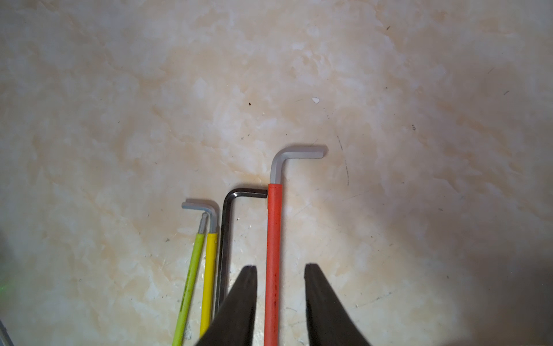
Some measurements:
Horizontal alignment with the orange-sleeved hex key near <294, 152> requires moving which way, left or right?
Going by the photo, right.
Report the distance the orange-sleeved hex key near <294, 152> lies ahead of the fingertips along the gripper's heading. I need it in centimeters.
Approx. 11.6 cm.
